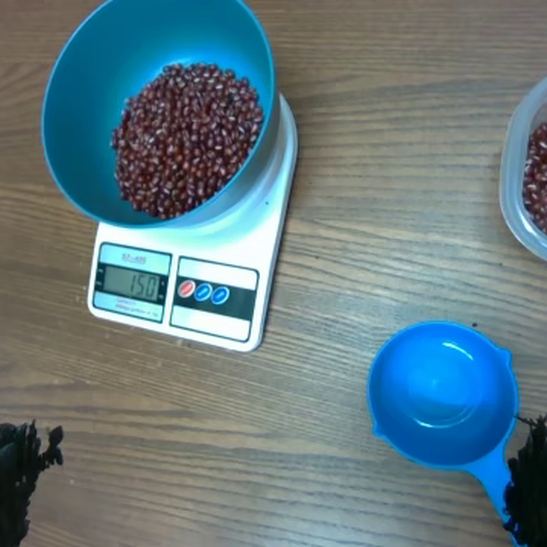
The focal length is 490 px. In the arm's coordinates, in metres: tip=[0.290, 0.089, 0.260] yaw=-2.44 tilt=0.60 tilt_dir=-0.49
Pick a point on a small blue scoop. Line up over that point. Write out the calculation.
Small blue scoop: pixel (444, 397)
Going straight down, the gripper lands at: (373, 371)
Gap right in the picture ≈ 0.043 m
Gap up in the picture ≈ -0.017 m
Picture right, in the arm's axes = (cos(yaw), sin(yaw)) = (cos(-2.44), sin(-2.44)) = (-0.764, -0.645)
Picture up, in the arm's axes = (-sin(yaw), cos(yaw)) = (0.645, -0.764)
Move = gap right * picture right + gap up * picture up = 0.043 * (-0.764, -0.645) + (-0.017) * (0.645, -0.764) = (-0.044, -0.015) m
New position = tip + move = (0.290, 0.089) + (-0.044, -0.015) = (0.246, 0.074) m
Length of the move = sqrt((-0.044)^2 + (-0.015)^2) = 0.046 m
Lined up to begin with (within 0.02 m)? 0.046 >= 0.02, so no
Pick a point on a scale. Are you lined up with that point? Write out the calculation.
Scale: pixel (181, 278)
Going straight down, the gripper lands at: (373, 371)
Gap right in the picture ≈ -0.149 m
Gap up in the picture ≈ 0.066 m
Picture right, in the arm's axes = (cos(yaw), sin(yaw)) = (cos(-2.44), sin(-2.44)) = (-0.764, -0.645)
Picture up, in the arm's axes = (-sin(yaw), cos(yaw)) = (0.645, -0.764)
Move = gap right * picture right + gap up * picture up = -0.149 * (-0.764, -0.645) + 0.066 * (0.645, -0.764) = (0.156, 0.046) m
New position = tip + move = (0.290, 0.089) + (0.156, 0.046) = (0.446, 0.135) m
Length of the move = sqrt(0.156^2 + 0.046^2) = 0.163 m
Lined up (within 0.02 m)? 0.163 >= 0.02, so no
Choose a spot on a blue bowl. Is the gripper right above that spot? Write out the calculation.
Blue bowl: pixel (137, 37)
Going straight down, the gripper lands at: (373, 371)
Gap right in the picture ≈ -0.163 m
Gap up in the picture ≈ 0.237 m
Picture right, in the arm's axes = (cos(yaw), sin(yaw)) = (cos(-2.44), sin(-2.44)) = (-0.764, -0.645)
Picture up, in the arm's axes = (-sin(yaw), cos(yaw)) = (0.645, -0.764)
Move = gap right * picture right + gap up * picture up = -0.163 * (-0.764, -0.645) + 0.237 * (0.645, -0.764) = (0.277, -0.076) m
New position = tip + move = (0.290, 0.089) + (0.277, -0.076) = (0.567, 0.013) m
Length of the move = sqrt(0.277^2 + (-0.076)^2) = 0.287 m
Lined up (within 0.02 m)? 0.287 >= 0.02, so no
